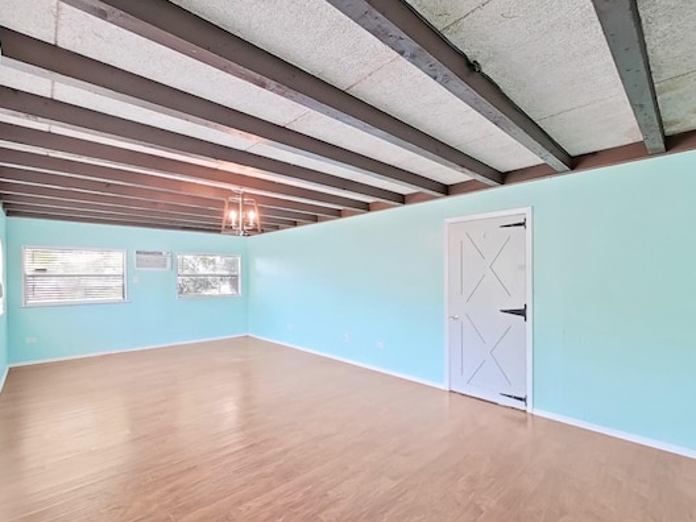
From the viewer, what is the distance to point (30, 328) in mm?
5660

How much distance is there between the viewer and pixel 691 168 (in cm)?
290

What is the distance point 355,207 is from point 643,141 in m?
3.16

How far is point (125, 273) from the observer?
6651 millimetres

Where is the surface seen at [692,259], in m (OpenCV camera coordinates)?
(2.61, -0.01, 2.85)

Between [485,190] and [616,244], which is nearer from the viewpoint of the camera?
[616,244]

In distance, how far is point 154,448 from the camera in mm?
2885

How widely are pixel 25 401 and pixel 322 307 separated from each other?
3911 mm

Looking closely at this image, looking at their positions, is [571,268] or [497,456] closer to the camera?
[497,456]

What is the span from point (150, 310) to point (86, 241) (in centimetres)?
156

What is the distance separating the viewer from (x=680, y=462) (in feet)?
8.96

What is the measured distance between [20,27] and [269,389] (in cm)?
376

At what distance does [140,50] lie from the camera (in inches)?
72.1

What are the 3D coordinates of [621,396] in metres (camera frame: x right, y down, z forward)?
(2.33, 1.16, 3.14)

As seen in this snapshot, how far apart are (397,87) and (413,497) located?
2478mm

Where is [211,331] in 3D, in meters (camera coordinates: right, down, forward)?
(-2.83, 1.48, 7.67)

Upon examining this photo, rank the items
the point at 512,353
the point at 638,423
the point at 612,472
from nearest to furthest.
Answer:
the point at 612,472 → the point at 638,423 → the point at 512,353

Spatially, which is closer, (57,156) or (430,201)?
(57,156)

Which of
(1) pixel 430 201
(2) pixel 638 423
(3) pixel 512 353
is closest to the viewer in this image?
(2) pixel 638 423

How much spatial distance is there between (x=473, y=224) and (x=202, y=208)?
3.70m

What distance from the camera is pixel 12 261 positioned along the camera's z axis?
5552 millimetres

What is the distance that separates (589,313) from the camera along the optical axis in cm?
334

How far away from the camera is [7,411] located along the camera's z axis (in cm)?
364
